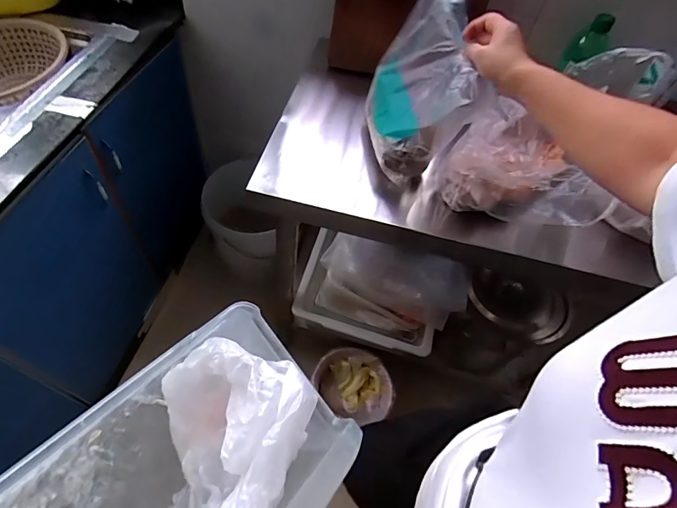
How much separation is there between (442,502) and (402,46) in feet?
2.110

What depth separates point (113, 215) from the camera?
101.7 cm

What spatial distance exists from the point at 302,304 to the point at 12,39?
0.957 metres

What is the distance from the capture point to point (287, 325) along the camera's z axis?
3.960ft

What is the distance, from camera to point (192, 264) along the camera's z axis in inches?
56.21

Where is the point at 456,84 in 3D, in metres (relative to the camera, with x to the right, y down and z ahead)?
(0.170, -0.249, 0.606)

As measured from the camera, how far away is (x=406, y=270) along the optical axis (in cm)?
104.7

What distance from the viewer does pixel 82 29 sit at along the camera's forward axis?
2.855 ft

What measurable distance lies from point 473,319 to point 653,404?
0.844m

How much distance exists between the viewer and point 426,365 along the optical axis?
3.919ft

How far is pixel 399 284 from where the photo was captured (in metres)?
1.036

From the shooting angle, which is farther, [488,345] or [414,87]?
[488,345]

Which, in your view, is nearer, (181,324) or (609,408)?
(609,408)

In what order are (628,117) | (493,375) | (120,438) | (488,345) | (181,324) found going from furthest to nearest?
(181,324) > (493,375) > (488,345) > (120,438) > (628,117)

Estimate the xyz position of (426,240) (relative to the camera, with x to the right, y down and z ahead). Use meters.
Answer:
(0.137, -0.022, 0.668)

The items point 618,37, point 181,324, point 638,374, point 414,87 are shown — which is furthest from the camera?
point 181,324

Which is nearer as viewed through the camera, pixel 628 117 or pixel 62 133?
pixel 628 117

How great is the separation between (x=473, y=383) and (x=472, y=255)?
67.4 cm

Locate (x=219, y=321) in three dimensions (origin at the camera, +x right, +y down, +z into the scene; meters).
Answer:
(-0.121, 0.068, 0.398)

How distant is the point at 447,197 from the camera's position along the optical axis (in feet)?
2.244

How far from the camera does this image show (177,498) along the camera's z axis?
47.1 centimetres

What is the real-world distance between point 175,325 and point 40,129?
820 mm

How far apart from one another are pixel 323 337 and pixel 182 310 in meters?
0.539
